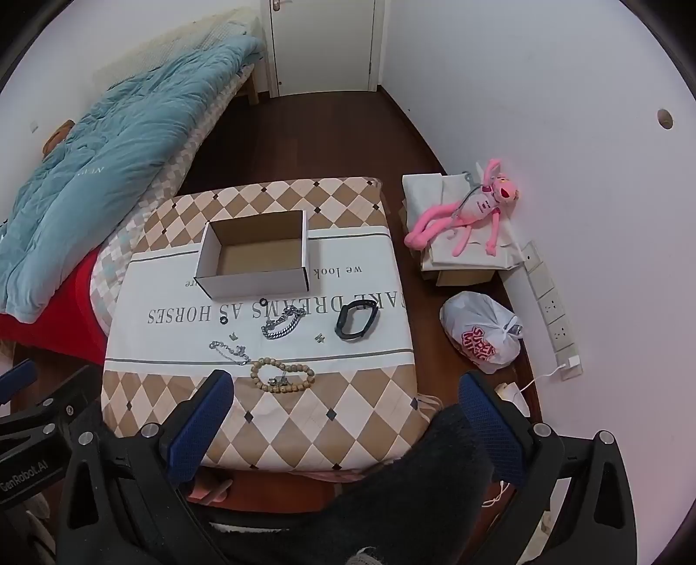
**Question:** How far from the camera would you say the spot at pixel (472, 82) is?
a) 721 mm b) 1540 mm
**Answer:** a

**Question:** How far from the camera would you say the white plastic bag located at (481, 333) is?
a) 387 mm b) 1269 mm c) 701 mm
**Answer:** c

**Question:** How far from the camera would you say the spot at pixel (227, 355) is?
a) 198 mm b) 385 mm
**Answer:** b

